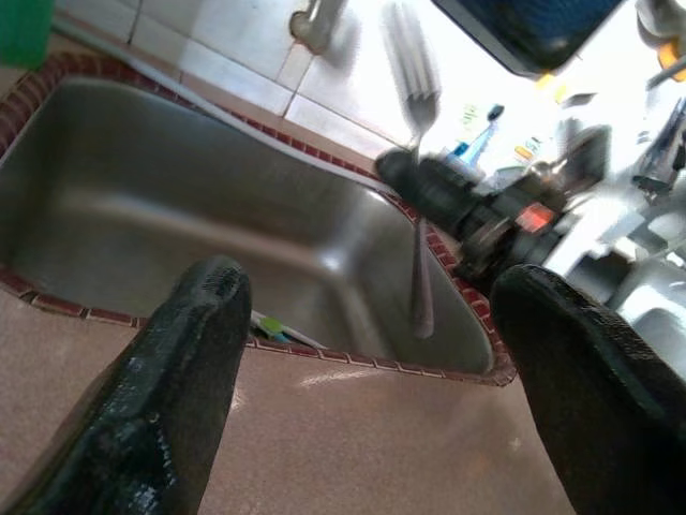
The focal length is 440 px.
Depth to the point at <420, 496>, please. Tell me briefly.
Estimated at 20.1 cm.
Depth to the point at <193, 76>, please. Tell me briefly.
Estimated at 48.9 cm.
Depth to the point at <14, 293>, please. Tell me briefly.
Estimated at 17.0 cm.
Depth to the point at <149, 94>, please. Tell me briefly.
Estimated at 41.5 cm.
Depth to the point at <473, 467>, please. Tell me briefly.
Estimated at 23.5 cm.
Depth to the point at <131, 240>, please. Tell me briefly.
Estimated at 44.7 cm.
Checking: how far is the point at <119, 282> from my camera right now? Tell me briefly.
The camera is 40.2 cm from the point at <119, 282>.
